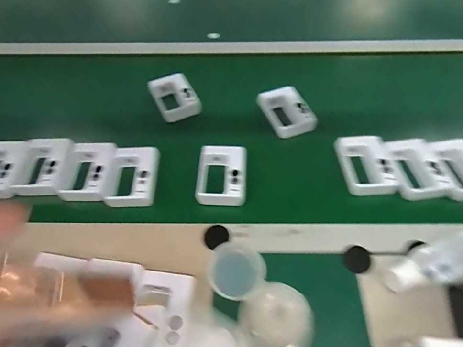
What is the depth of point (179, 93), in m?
0.589
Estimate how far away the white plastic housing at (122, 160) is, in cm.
48.8
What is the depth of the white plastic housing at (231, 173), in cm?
48.0
